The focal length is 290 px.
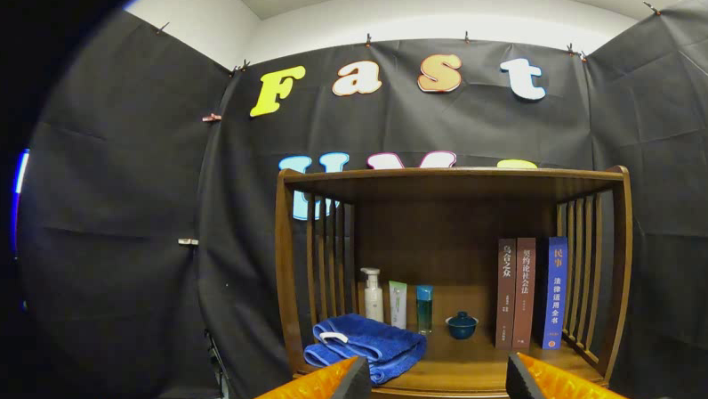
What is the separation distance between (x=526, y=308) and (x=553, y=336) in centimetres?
9.1

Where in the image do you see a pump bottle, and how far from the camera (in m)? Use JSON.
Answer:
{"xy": [373, 293], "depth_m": 0.645}

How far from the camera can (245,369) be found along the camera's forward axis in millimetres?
1165

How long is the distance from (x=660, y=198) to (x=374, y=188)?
37.27 inches

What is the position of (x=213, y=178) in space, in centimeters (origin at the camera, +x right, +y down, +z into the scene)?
(-72.8, -14.4, 136.1)

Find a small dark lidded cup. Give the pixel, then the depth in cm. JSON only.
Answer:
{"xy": [461, 324], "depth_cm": 53.8}

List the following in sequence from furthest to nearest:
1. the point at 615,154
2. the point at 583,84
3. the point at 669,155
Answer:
the point at 583,84
the point at 615,154
the point at 669,155

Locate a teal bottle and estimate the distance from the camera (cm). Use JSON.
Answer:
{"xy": [423, 309], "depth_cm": 60.3}

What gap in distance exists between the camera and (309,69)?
1.519 meters

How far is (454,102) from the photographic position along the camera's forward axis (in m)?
1.250

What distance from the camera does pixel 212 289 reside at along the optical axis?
1247mm

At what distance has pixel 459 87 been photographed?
126.8 centimetres

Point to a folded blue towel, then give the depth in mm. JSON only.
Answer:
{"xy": [366, 345], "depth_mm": 436}

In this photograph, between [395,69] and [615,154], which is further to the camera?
[395,69]

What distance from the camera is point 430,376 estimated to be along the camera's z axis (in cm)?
38.6

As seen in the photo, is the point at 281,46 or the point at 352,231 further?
the point at 281,46

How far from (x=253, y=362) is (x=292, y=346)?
104.0 centimetres

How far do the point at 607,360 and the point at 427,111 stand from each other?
1.272 meters

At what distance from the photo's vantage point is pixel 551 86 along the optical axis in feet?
3.709

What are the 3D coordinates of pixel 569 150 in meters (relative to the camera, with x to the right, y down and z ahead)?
(0.927, -0.293, 1.028)

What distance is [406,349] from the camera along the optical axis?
442mm
